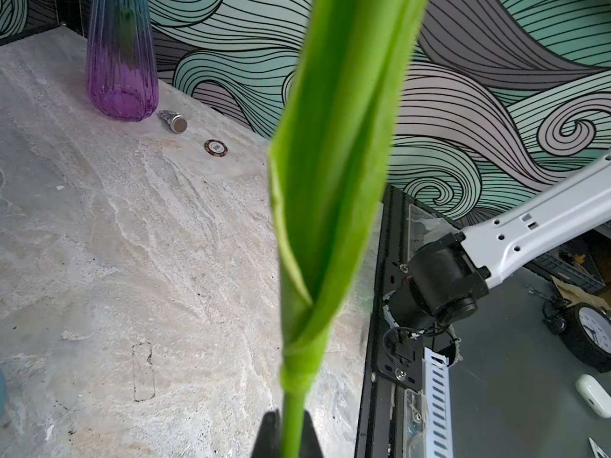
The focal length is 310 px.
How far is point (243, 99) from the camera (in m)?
0.671
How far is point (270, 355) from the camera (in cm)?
38.7
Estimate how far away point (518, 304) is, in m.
0.629
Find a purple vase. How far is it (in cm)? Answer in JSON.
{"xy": [122, 71], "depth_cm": 47.2}
